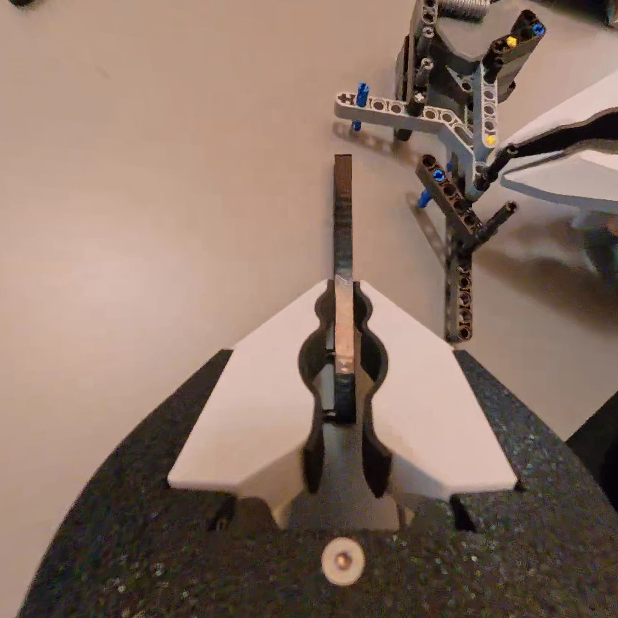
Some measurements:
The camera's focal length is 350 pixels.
The distance between the lens and the point at (253, 229) is 15.2 centimeters.
The point at (190, 105) is farther from the camera than the point at (269, 576) by 10.8 centimeters.
Going straight from the point at (253, 229) to the point at (269, 576) covers 12.6 centimeters.
The point at (450, 270) has a depth from the camera of 16.8 centimeters.
The depth of the point at (546, 355) is 18.0 centimeters.
The point at (616, 474) lies at roughly 17.6 centimeters from the camera.
The distance between the camera and the point at (561, 431) comes out to 17.2 centimeters.
